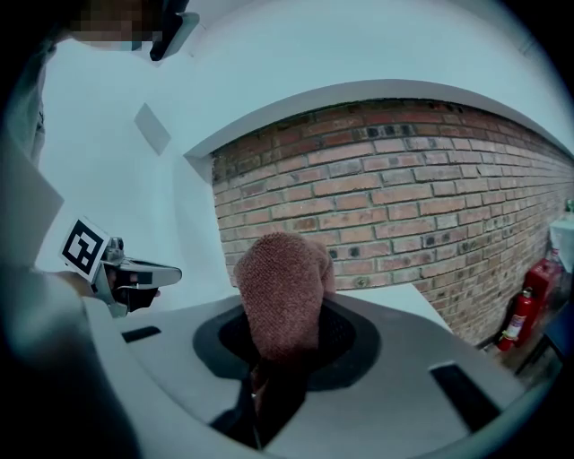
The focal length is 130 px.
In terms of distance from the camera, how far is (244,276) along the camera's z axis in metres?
0.071

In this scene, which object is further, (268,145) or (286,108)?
(268,145)

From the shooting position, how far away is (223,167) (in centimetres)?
60.1

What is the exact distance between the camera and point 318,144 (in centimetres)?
45.9

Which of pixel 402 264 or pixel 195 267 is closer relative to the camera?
pixel 402 264

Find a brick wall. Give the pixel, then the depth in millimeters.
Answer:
[404,207], 386 millimeters

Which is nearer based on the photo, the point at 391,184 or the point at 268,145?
the point at 391,184

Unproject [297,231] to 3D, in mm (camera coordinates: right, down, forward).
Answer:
(31, 24, 511)

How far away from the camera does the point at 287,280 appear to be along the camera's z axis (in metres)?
0.071

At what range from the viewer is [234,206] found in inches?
23.42

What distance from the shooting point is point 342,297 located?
0.279 ft

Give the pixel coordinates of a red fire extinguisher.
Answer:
(519, 313)

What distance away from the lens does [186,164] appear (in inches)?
19.88

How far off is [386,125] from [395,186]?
23.3 centimetres

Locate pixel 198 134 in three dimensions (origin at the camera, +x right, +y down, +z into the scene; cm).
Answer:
(-37.9, -38.0, 44.5)

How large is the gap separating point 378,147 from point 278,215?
451mm

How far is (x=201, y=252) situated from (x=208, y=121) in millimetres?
561

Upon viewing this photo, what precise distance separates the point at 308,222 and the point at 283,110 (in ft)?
1.354

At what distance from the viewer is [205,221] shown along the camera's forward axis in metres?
0.585

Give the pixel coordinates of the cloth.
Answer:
[282,288]
